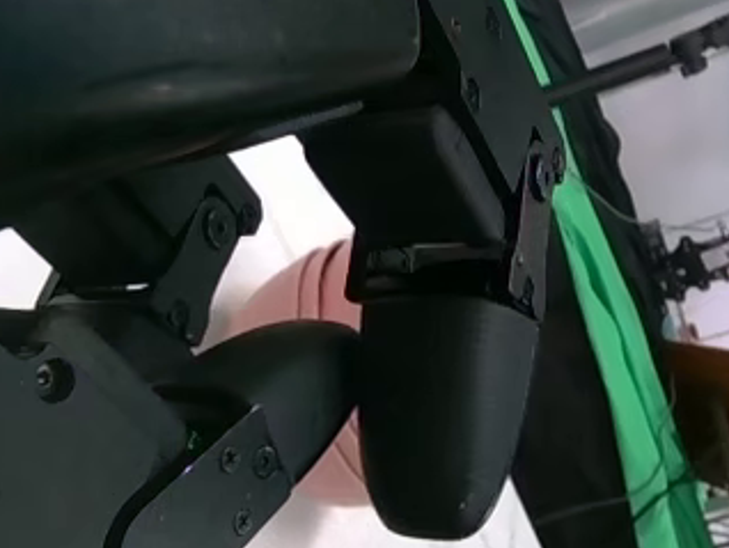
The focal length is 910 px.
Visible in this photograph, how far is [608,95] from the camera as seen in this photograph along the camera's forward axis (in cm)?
203.3

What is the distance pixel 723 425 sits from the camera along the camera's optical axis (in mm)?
1161

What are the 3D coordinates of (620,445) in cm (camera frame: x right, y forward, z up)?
(28.2, 97.9, -19.0)

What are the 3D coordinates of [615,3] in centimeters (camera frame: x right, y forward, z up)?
(48.8, 174.8, 52.5)

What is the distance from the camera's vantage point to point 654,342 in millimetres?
1296

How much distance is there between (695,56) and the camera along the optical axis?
81.9 cm

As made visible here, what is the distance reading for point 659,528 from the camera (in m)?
0.999

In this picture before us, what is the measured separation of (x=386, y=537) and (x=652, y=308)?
951 mm

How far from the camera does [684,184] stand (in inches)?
81.55

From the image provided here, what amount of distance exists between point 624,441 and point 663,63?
0.410 meters

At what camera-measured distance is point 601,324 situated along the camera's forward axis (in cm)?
97.4

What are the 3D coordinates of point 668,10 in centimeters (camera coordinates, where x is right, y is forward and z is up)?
(59.3, 174.9, 51.5)

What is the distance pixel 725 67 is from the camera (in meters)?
1.960

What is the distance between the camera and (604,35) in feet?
5.851
